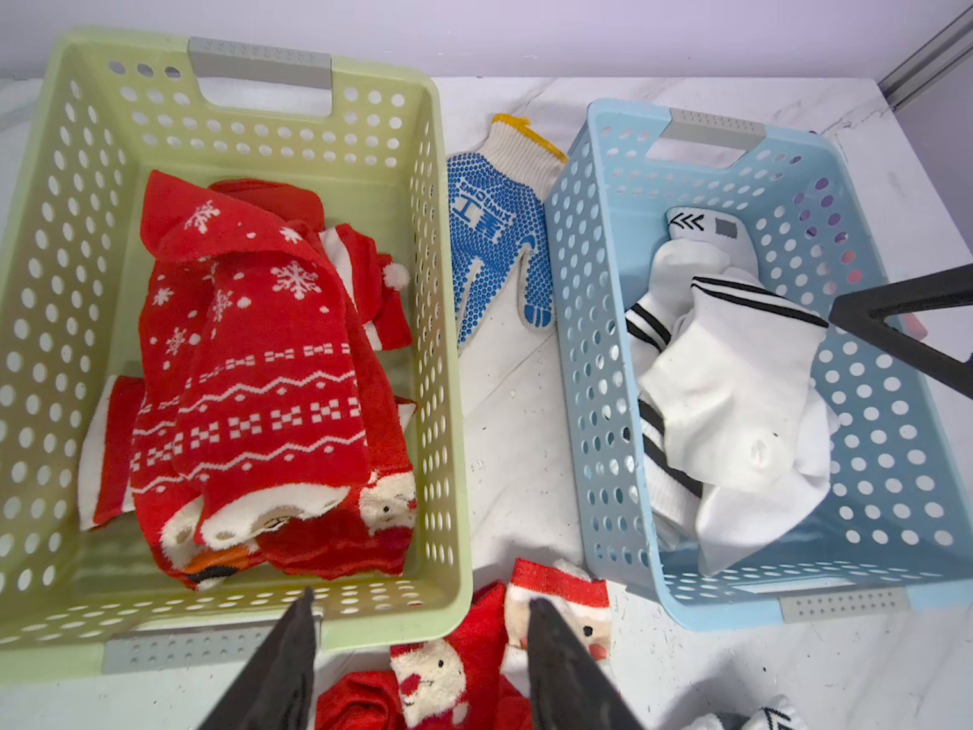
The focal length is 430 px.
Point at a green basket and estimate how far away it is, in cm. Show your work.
Location: (38, 602)
Edge pixels: (151, 34), (193, 663)
Span in the image = √((193 − 151)² + (663 − 34)²) = 630 px
Physical span ≈ 29.8 cm
Depth = focal length × physical span / span in the image = 430 × 29.8 / 630 = 20.3 cm
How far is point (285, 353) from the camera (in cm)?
19.4
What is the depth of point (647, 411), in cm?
28.0
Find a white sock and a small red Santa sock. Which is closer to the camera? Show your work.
White sock: at (704, 225), depth ≈ 36.2 cm
Small red Santa sock: at (106, 498), depth ≈ 22.0 cm
Comparison: 22.0 < 36.2
Answer: small red Santa sock
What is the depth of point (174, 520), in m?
0.209
